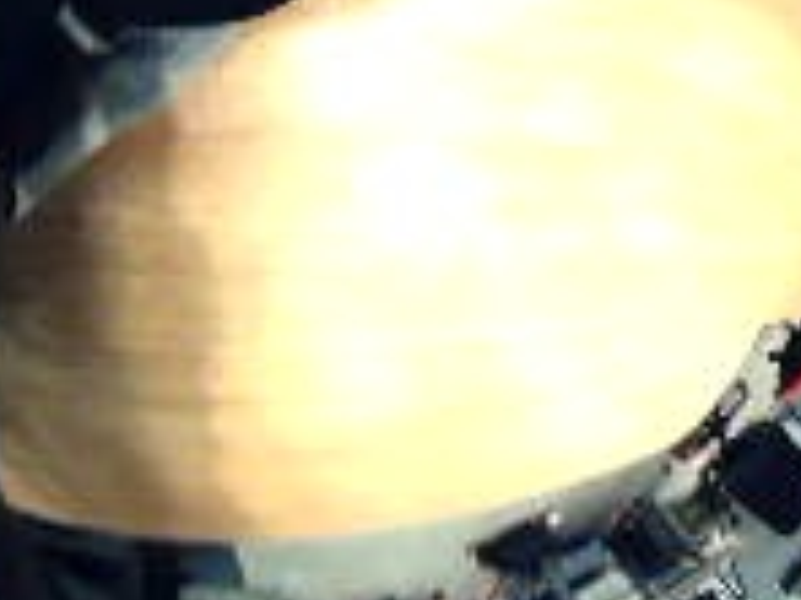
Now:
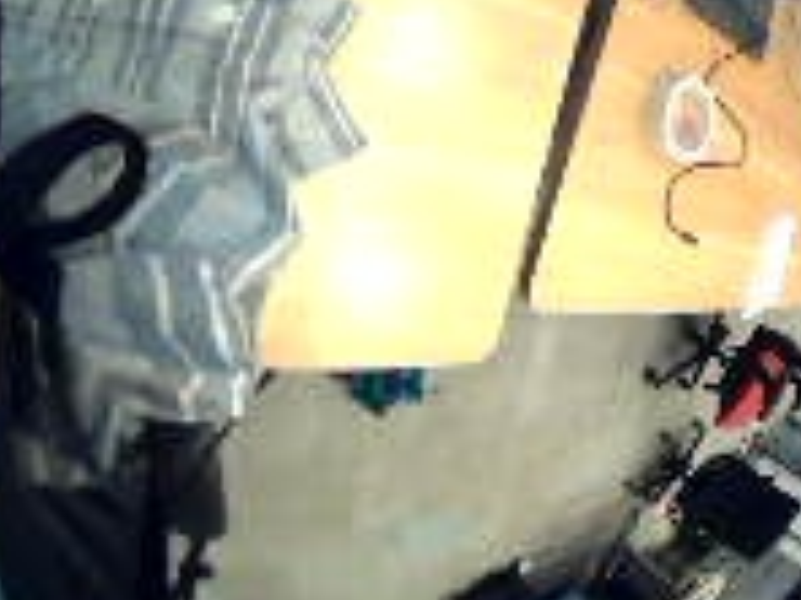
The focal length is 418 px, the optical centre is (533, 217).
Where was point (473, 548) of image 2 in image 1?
[510, 499]
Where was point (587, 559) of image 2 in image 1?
[612, 508]
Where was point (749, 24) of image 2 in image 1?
out of view
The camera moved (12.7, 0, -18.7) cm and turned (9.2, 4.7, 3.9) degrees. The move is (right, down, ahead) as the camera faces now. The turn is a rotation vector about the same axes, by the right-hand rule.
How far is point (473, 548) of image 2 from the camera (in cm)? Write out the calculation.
In image 1: (510, 499)
Lens distortion: too large to triangulate
Depth ≈ 172.1 cm
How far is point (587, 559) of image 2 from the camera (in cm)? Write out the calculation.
In image 1: (612, 508)
Lens distortion: too large to triangulate
Depth ≈ 223.3 cm
